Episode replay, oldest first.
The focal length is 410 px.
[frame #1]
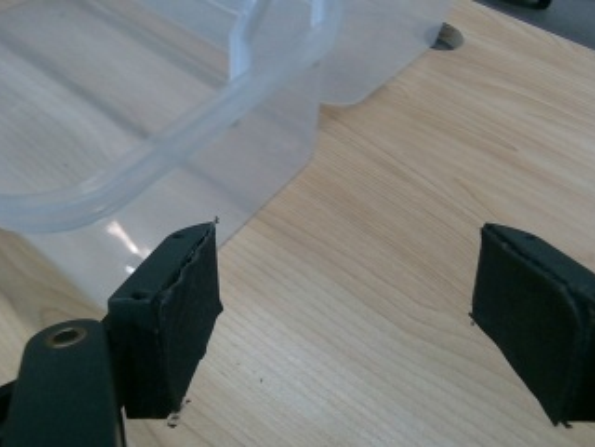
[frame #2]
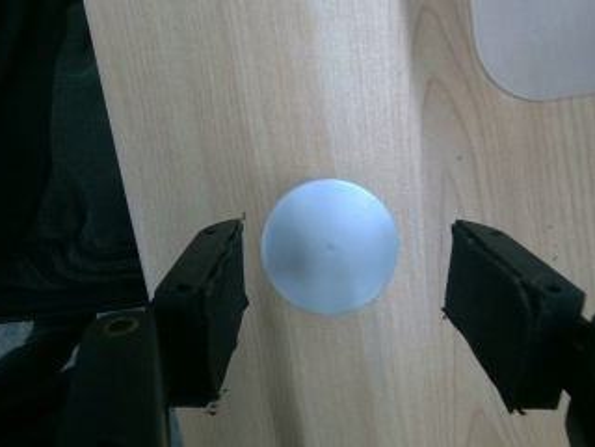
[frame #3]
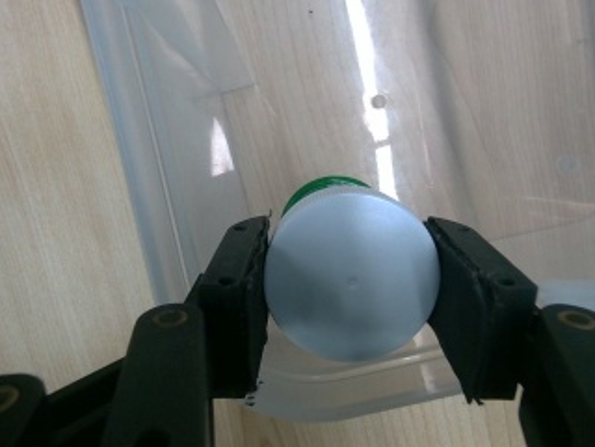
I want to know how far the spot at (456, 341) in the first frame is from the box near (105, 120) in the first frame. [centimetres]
27
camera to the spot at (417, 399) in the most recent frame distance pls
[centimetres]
19
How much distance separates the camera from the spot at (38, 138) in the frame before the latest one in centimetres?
25
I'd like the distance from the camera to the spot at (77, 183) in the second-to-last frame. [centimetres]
26
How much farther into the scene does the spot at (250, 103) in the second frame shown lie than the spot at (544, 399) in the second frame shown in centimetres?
9
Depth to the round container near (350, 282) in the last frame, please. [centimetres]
9
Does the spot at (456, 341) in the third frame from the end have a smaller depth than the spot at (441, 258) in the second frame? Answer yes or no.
no
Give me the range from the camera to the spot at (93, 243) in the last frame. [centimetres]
19
